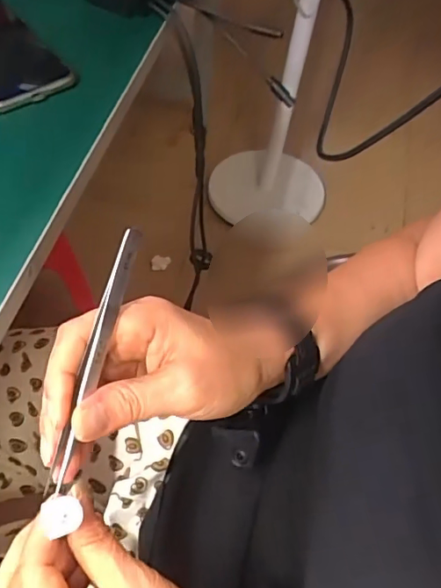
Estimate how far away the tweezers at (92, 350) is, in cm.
24.5
